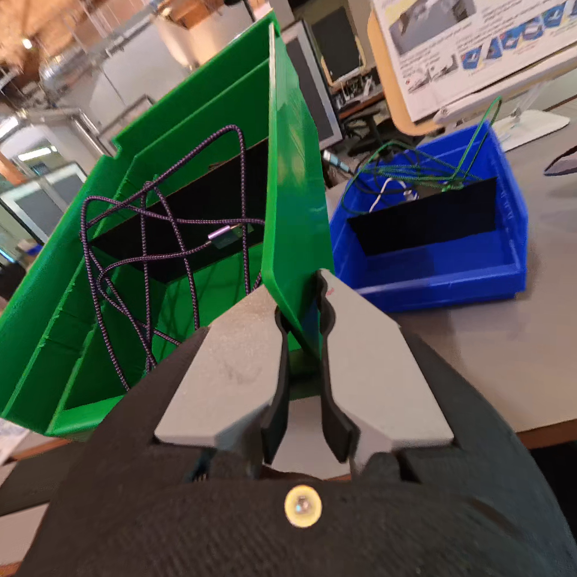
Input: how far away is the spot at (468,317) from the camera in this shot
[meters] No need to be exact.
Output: approx. 0.31 m
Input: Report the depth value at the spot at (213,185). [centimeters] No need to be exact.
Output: approx. 23 cm
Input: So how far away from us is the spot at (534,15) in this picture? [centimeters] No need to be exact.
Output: approx. 45 cm
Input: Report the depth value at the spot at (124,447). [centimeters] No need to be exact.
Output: approx. 6 cm
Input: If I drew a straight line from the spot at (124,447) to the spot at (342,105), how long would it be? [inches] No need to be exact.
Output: approx. 108 in
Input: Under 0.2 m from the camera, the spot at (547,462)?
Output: no
